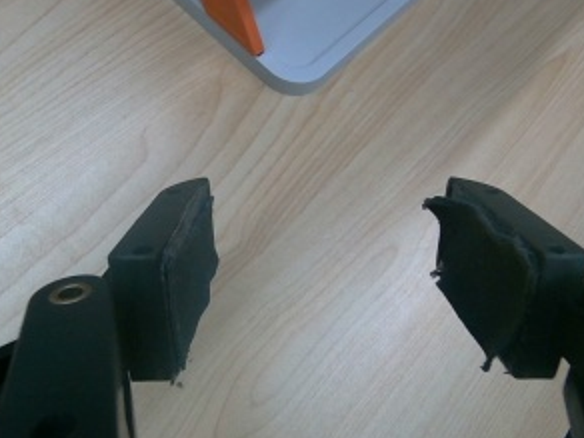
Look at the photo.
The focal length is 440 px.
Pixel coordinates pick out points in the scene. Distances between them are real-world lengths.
Q1. Distance, point <263, 435> to point <283, 67>? Roughly is fine.
A1. 18 cm

Q2. What's the distance to point <263, 435> from the camera position? Roughly is fine.
A2. 19 cm

Q3. Point <261, 425> closer than point <269, 7>?
A3. yep

